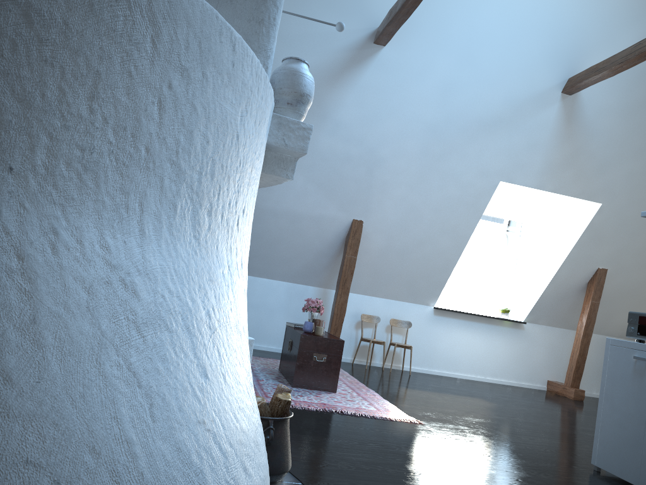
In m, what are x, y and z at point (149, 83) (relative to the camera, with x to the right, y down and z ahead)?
(-0.40, -0.36, 1.28)

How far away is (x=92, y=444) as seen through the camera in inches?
36.2

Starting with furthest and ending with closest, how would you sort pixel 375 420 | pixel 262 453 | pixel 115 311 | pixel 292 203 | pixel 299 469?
pixel 292 203 > pixel 375 420 > pixel 299 469 > pixel 262 453 > pixel 115 311

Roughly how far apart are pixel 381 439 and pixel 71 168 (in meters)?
3.14

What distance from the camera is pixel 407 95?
20.0ft

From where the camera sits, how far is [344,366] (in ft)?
23.7

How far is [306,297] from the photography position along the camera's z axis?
7.67 metres

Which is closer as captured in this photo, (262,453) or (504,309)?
(262,453)

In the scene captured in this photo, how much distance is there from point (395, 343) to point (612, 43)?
4.36m

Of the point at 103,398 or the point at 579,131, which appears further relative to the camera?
the point at 579,131

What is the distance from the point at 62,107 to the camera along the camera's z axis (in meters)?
1.11

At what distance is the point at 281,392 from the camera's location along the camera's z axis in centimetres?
281

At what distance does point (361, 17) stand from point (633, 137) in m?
3.55

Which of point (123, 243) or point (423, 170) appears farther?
point (423, 170)

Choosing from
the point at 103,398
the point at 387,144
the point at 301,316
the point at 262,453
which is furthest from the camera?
the point at 301,316

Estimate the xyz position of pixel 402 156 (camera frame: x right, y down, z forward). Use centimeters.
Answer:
(93, -101, 655)

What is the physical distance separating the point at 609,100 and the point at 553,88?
0.69 meters

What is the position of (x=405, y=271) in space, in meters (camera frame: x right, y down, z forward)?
(1.13, 0.40, 7.63)

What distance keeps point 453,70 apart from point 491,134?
94 centimetres

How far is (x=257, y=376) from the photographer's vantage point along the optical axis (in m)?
5.35

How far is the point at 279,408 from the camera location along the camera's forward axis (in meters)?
2.64

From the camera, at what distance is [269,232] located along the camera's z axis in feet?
23.3

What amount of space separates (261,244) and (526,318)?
4.12 m
